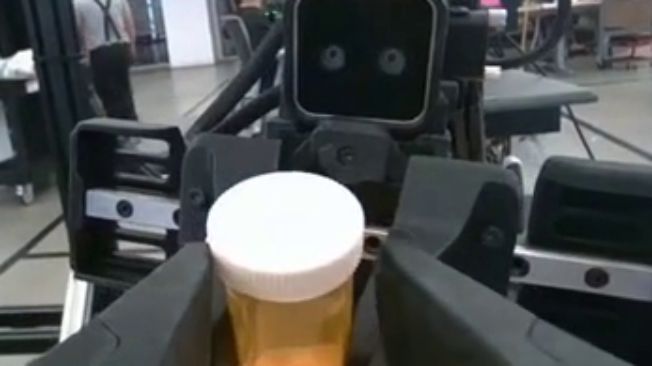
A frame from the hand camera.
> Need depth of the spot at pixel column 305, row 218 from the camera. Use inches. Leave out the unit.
4.0
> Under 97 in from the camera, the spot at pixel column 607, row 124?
No.
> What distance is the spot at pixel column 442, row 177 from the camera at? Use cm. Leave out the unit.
16.0
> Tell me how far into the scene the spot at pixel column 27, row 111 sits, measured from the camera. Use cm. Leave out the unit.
393.5
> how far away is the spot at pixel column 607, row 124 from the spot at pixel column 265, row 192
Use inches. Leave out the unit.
194.8
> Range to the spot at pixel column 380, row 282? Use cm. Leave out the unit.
10.4
